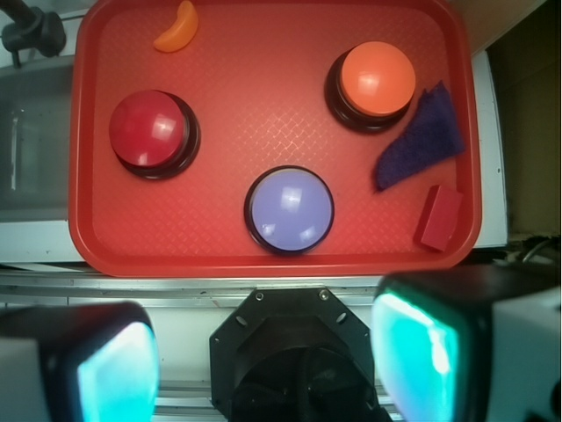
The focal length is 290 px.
viewer distance to the orange button near (378, 81): 264 mm
camera range to the spot at pixel (456, 228): 290 mm
